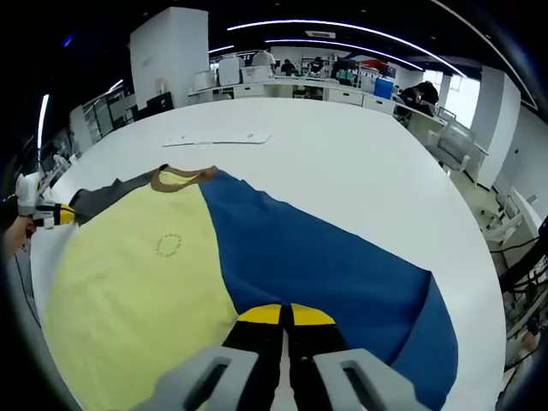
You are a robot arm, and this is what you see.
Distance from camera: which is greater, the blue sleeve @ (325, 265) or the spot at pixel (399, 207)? spot at pixel (399, 207)
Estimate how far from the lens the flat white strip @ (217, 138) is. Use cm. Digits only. 37.3
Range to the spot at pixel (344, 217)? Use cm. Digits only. 20.1
